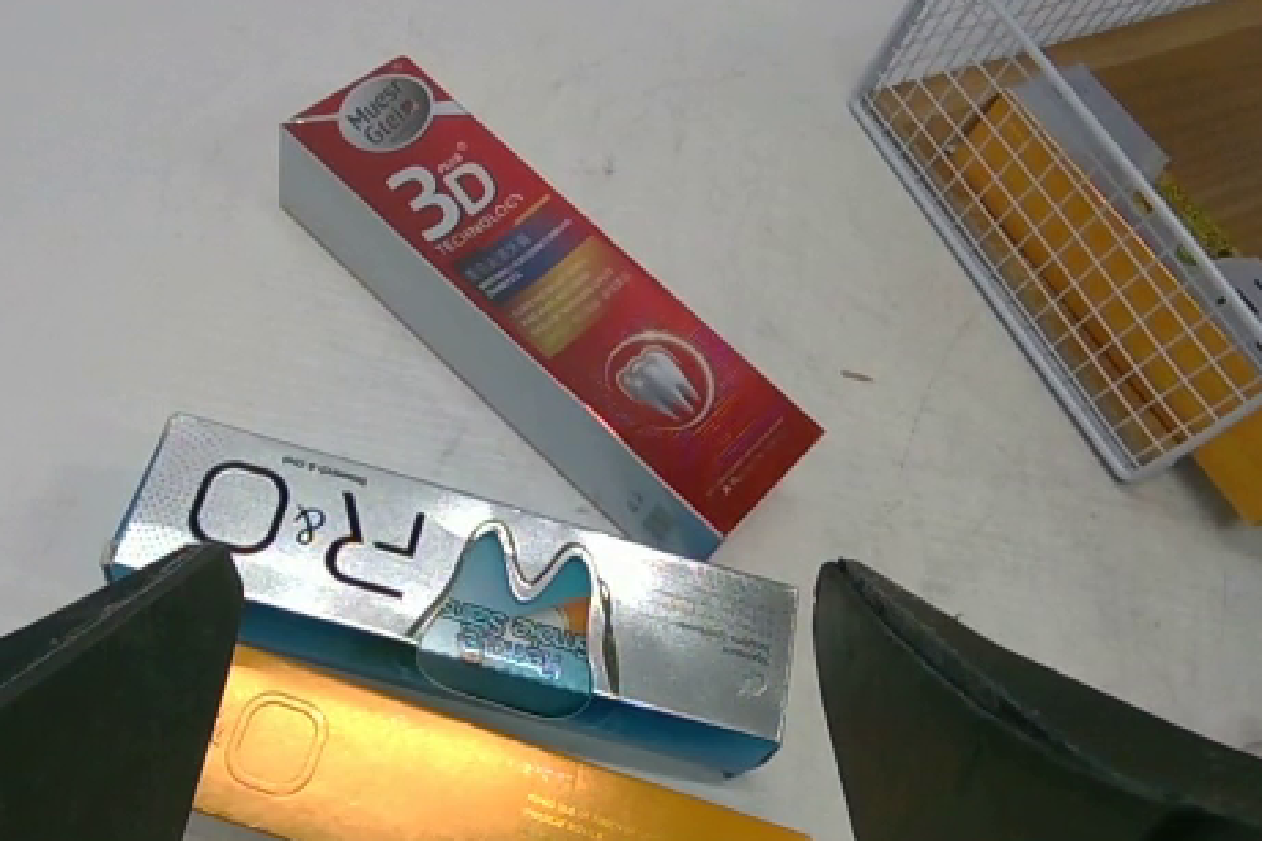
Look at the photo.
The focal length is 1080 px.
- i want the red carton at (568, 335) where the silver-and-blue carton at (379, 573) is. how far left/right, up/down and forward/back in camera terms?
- Left by 2.0 inches, then down by 2.7 inches, then back by 1.8 inches
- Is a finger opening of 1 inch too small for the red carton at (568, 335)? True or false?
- True
